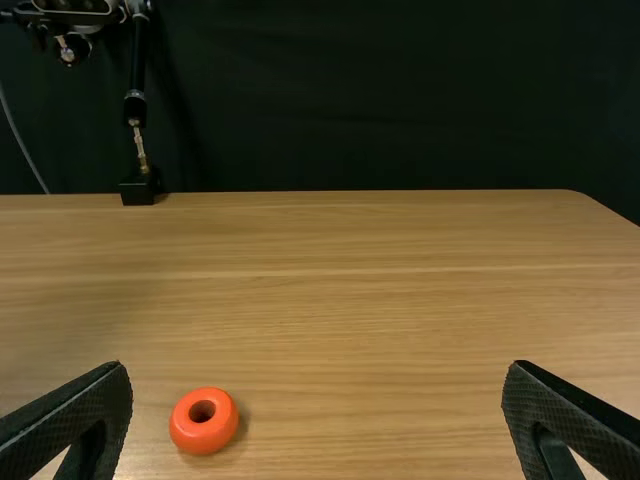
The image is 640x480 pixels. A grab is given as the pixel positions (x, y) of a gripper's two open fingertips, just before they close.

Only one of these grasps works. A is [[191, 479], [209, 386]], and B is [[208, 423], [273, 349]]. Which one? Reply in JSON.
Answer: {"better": "A", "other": "finger_hits_object"}

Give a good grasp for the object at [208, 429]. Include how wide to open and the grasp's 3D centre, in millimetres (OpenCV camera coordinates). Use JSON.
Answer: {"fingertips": [[154, 446], [253, 411]], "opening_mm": 65, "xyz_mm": [-71, 124, 256]}

